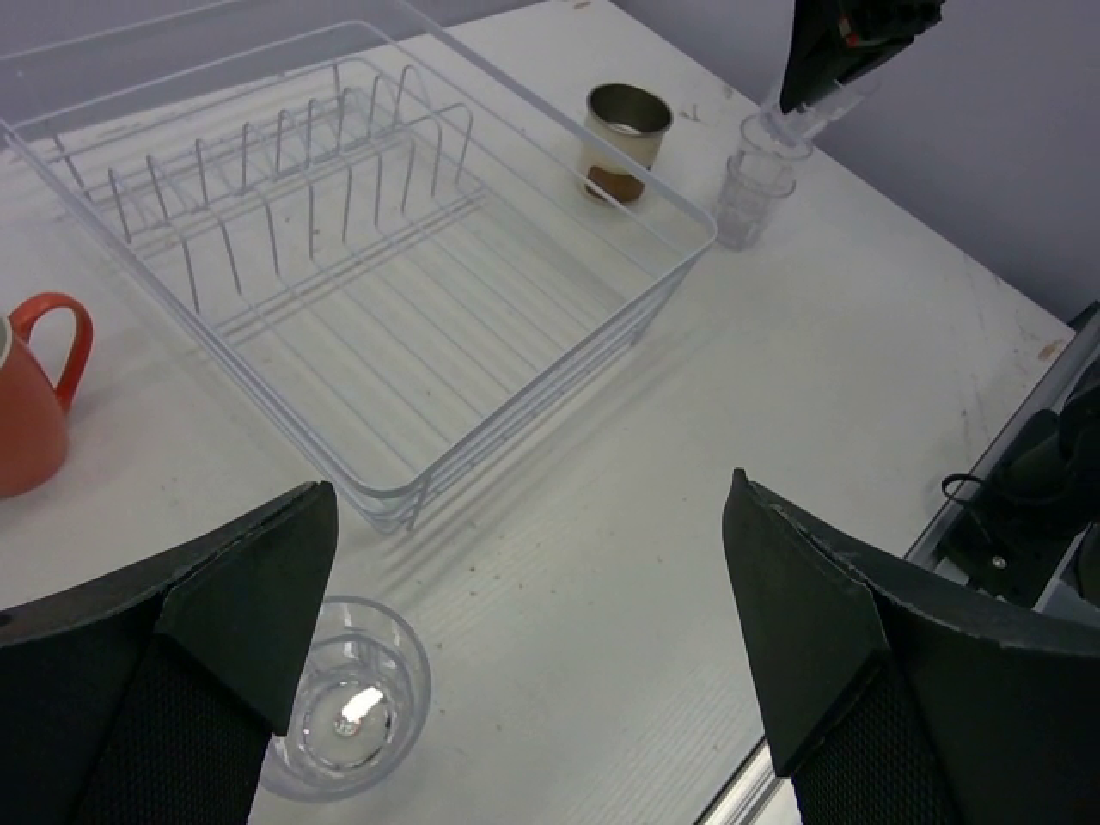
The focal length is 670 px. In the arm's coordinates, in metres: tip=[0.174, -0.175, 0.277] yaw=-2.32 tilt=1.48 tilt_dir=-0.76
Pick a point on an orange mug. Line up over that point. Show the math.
Orange mug: pixel (36, 404)
Spot straight below the gripper: (459, 750)
Gap right in the image: about -0.244 m
Gap up in the image: about 0.150 m
Image right, in the arm's axes = (cos(yaw), sin(yaw)) = (cos(-2.32), sin(-2.32)) = (-0.681, -0.732)
Image up, in the arm's axes = (-sin(yaw), cos(yaw)) = (0.732, -0.681)
Move = gap right * image right + gap up * image up = -0.244 * (-0.681, -0.732) + 0.150 * (0.732, -0.681) = (0.276, 0.076) m
Target = tip + move = (0.174, -0.175) + (0.276, 0.076) = (0.450, -0.099) m
Distance to move = sqrt(0.276^2 + 0.076^2) = 0.286 m
Lined up to begin with (within 0.02 m)? 0.286 >= 0.02, so no
